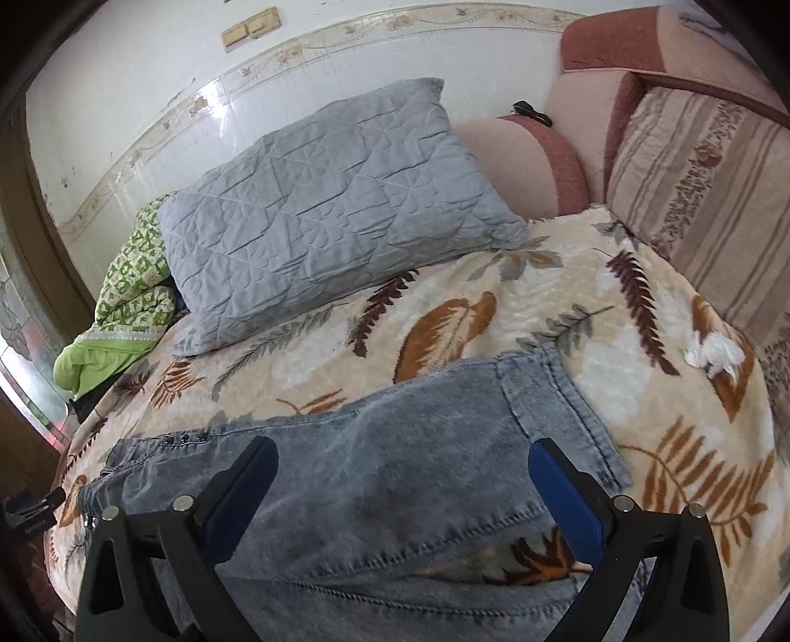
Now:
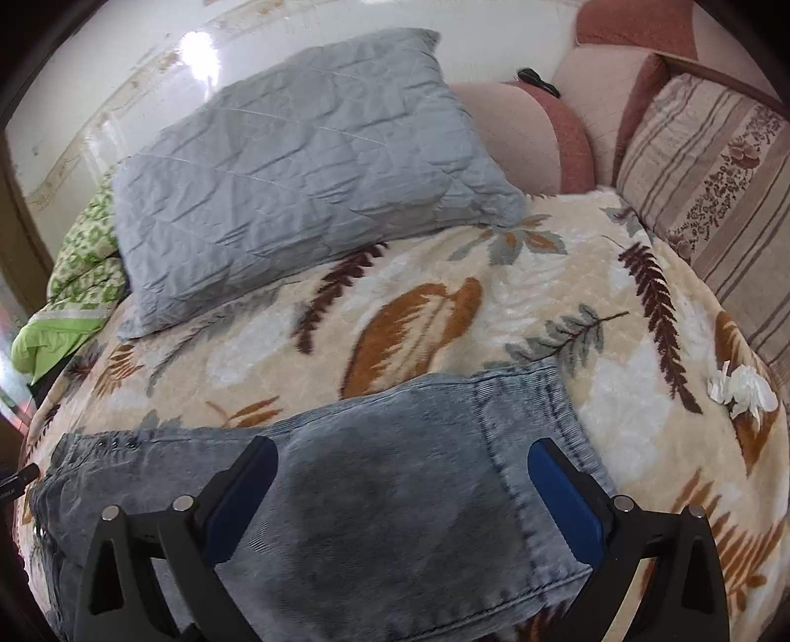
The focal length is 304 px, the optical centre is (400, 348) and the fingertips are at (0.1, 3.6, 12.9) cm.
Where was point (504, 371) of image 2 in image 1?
[516, 354]
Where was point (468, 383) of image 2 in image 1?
[490, 363]
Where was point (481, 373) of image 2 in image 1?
[498, 356]
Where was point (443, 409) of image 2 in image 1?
[472, 381]
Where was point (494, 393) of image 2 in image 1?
[509, 369]
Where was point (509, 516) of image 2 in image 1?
[526, 449]
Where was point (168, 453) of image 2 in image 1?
[242, 441]
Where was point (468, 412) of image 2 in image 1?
[491, 382]
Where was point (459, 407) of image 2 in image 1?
[484, 379]
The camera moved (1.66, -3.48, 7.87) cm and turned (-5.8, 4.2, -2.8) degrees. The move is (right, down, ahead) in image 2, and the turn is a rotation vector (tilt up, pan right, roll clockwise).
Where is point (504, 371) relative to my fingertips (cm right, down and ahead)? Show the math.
In image 1: (516, 354)
Lens distortion: small
Without the rotation = (516, 354) rotated by (5.8, -4.2, 2.8) degrees = (492, 328)
Disparity in y = 328 - 371 = -43 px
Pixels from centre = 328 - 348 = -20 px
Depth = (focal length * move down - pixels from centre * move ahead) / disparity = (304 * (-3.48) - (-20) * 7.87) / (-43) = (-1057.92 - (-157.4)) / (-43) = -900.52 / (-43) = 20.9 cm
Right of the camera: about 7.5 cm
Down from the camera: about 1.6 cm
From the fingertips = (right, down, depth) - fingertips = (7.5, 1.6, 20.9) - (0.1, 3.6, 12.9) = (7.4, -2.0, 8.0) cm
Would the fingertips close on that exact spot? no
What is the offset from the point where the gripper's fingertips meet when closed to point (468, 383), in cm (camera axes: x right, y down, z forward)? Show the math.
In image 1: (490, 363)
Lens distortion: small
Without the rotation = (490, 363) rotated by (5.8, -4.2, 2.8) degrees = (466, 336)
Disparity in y = 336 - 383 = -47 px
Pixels from centre = 336 - 348 = -12 px
Depth = (focal length * move down - pixels from centre * move ahead) / disparity = (304 * (-3.48) - (-12) * 7.87) / (-47) = (-1057.92 - (-94.44)) / (-47) = -963.48 / (-47) = 20.5 cm
Right of the camera: about 4.7 cm
Down from the camera: about 2.5 cm
From the fingertips = (right, down, depth) - fingertips = (4.7, 2.5, 20.5) - (0.1, 3.6, 12.9) = (4.6, -1.1, 7.6) cm
Would the fingertips close on that exact spot? no
